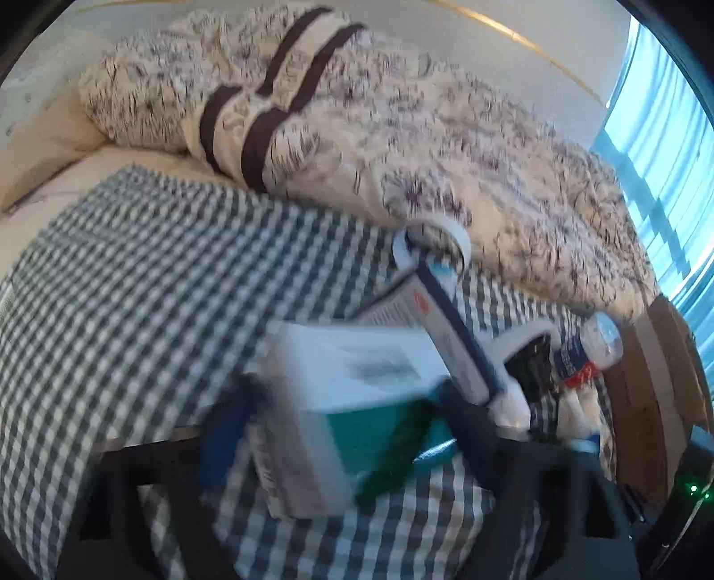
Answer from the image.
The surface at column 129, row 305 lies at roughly 18 cm from the camera.
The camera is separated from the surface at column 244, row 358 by 19 cm.
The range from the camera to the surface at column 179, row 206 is 27 cm.
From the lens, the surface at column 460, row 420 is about 8 cm away.
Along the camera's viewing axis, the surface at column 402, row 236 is 28 cm out.
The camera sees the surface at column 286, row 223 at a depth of 29 cm.
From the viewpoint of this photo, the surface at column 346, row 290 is 25 cm away.
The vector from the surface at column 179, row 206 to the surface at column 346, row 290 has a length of 23 cm.
